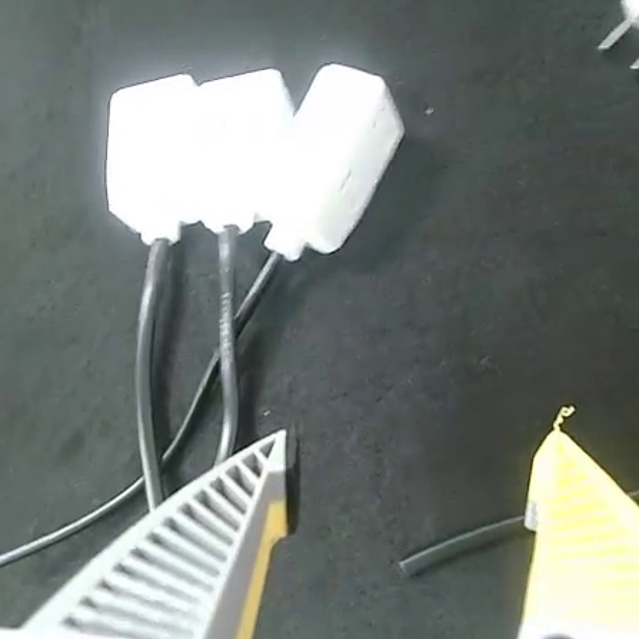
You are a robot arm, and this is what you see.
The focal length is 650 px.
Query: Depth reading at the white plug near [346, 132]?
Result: Approx. 18.7 centimetres
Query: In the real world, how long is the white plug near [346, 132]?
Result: Approx. 5.7 centimetres
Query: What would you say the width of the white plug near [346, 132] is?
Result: Approx. 3.1 centimetres
